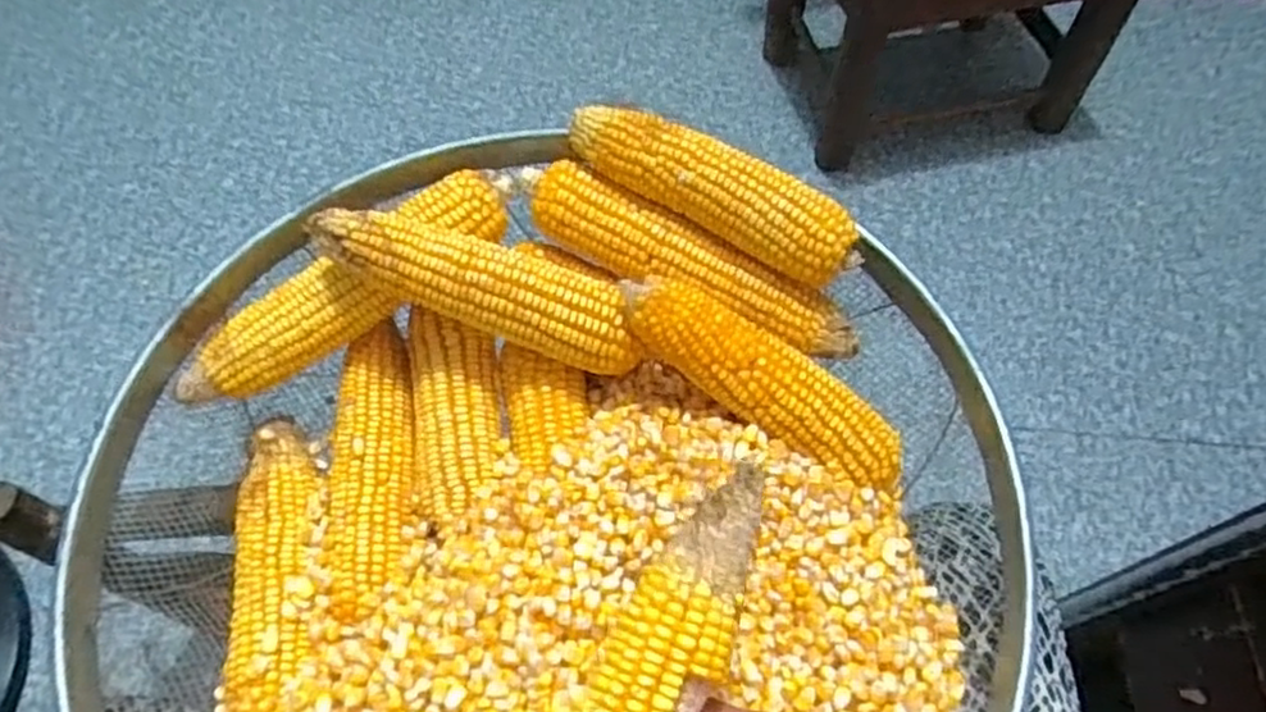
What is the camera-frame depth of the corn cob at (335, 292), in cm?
51.4
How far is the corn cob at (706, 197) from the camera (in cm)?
50.8
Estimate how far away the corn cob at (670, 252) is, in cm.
52.5
